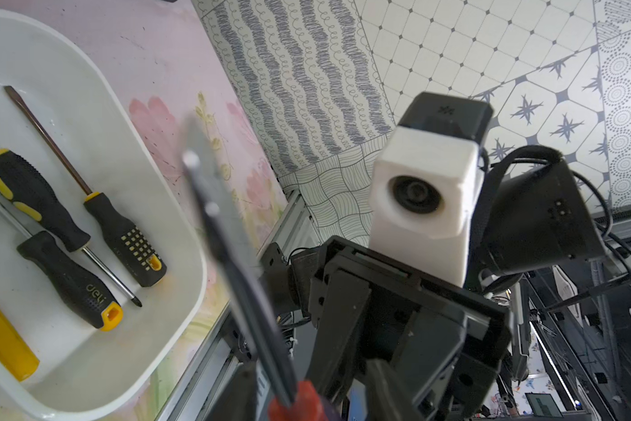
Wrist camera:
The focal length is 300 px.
**When listing objects in order starting from the image's right edge, does the handle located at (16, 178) come after or before the gripper?
A: before
B: after**
B

**Which half of a mirrored copy of this photo contains the handle, left or right?
A: left
B: right**
B

